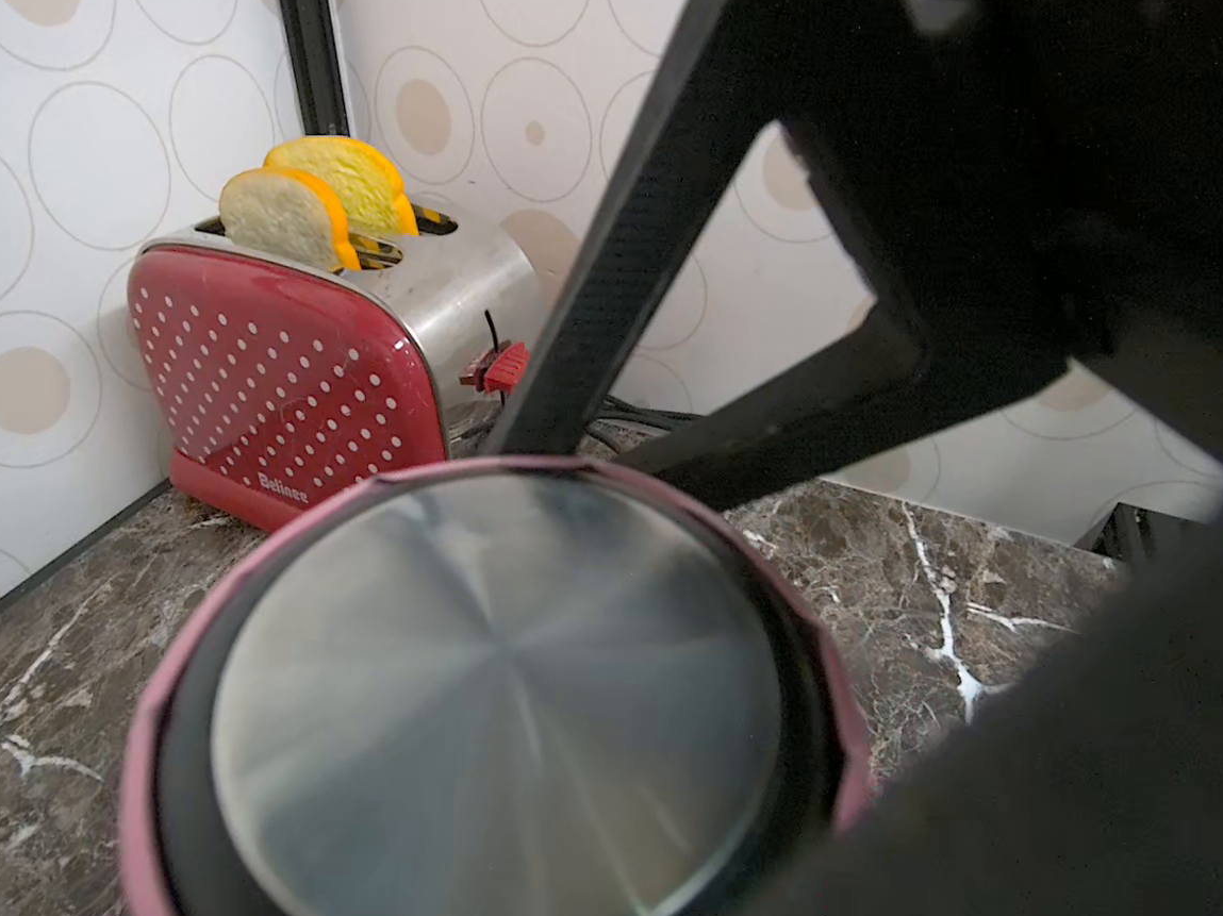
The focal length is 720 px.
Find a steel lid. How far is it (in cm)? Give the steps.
Position in the image: (500, 694)
Opposite edges: (221, 816), (765, 630)
Size in pixels = √((765 − 221)² + (816 − 630)²) = 575 px
Real size ≈ 4.7 cm
Distance = focal length × real size / size in pixels = 720 × 4.7 / 575 = 5.9 cm
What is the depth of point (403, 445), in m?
0.426
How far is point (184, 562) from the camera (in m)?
0.518
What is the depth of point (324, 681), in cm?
6.0
